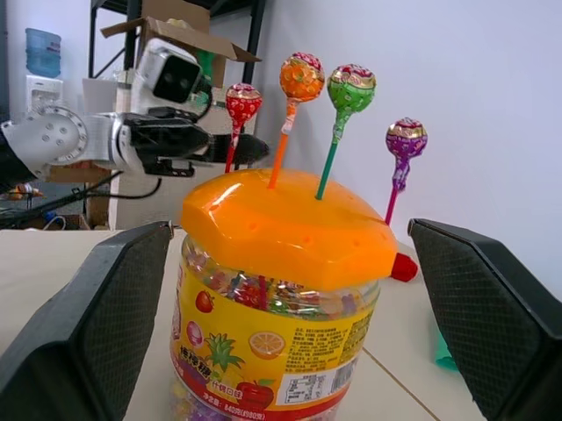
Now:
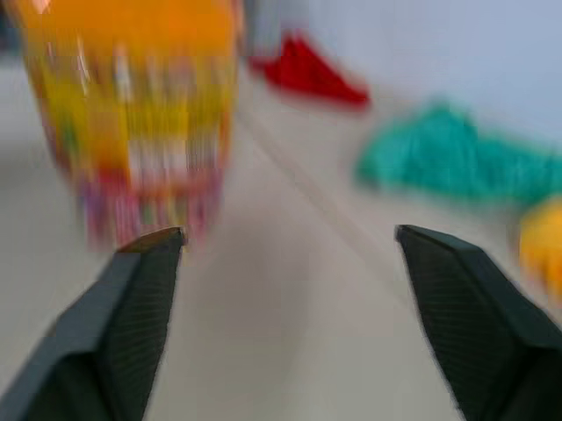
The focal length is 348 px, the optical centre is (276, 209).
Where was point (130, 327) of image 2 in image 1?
on the gripper
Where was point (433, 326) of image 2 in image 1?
on the gripper
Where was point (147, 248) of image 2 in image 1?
on the gripper
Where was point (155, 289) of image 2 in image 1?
on the gripper
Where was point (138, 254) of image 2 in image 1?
on the gripper
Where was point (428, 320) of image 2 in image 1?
on the gripper
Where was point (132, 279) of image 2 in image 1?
on the gripper
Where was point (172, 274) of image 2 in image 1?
on the gripper
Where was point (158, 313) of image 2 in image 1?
on the gripper
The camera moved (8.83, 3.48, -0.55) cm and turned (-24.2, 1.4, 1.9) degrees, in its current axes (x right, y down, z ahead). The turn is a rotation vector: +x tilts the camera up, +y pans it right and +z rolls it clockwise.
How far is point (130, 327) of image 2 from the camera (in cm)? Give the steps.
In image 1: it moves with the camera, so can't triangulate
Depth ≈ 6.5 cm
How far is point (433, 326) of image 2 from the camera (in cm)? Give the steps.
In image 1: it moves with the camera, so can't triangulate
Depth ≈ 8.1 cm
